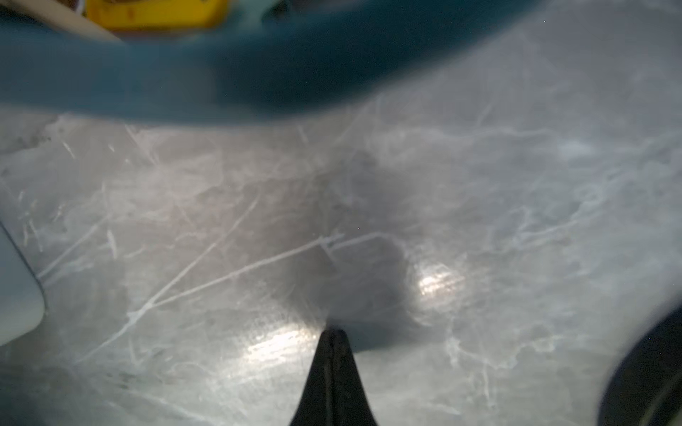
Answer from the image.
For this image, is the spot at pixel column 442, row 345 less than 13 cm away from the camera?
Yes
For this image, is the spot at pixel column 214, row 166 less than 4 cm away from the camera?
No
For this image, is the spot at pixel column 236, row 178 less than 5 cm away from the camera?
No
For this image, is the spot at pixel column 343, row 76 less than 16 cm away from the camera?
Yes
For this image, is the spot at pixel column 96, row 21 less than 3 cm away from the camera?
No
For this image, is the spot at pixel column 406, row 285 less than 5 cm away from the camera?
No
